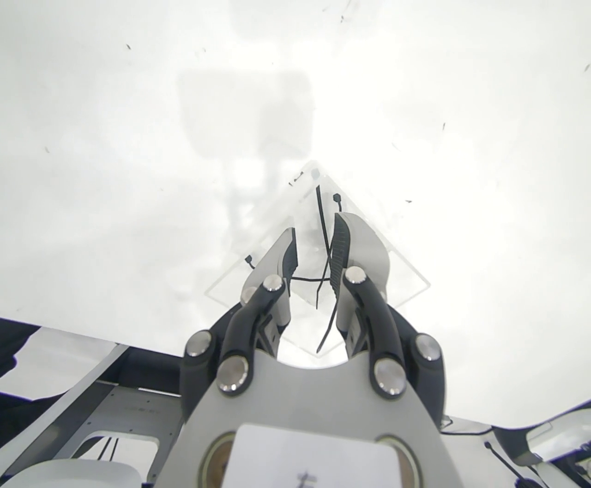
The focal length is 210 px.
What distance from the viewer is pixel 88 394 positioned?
0.458 m

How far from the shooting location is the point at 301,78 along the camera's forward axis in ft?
0.348

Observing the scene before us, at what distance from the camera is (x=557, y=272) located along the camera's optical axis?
179 mm

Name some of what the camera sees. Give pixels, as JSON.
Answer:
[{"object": "clear plate", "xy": [407, 283]}]

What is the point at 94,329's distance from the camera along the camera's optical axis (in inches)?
7.00

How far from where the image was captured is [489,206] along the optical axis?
14.6 centimetres

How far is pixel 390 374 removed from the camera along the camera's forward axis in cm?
5.4

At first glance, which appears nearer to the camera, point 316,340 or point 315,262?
point 315,262

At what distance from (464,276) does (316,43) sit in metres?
0.197

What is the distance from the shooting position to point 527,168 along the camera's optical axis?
13.5cm

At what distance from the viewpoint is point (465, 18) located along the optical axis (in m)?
0.099

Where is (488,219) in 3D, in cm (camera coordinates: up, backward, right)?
(0.6, -15.1, 12.8)

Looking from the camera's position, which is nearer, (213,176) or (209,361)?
(209,361)

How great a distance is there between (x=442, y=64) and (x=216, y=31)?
4.43 inches

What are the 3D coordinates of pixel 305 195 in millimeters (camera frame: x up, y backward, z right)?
(21, -134, -5)

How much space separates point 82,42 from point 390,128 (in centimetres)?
15.7

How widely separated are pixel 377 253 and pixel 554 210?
0.513ft

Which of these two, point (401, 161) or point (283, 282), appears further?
point (401, 161)
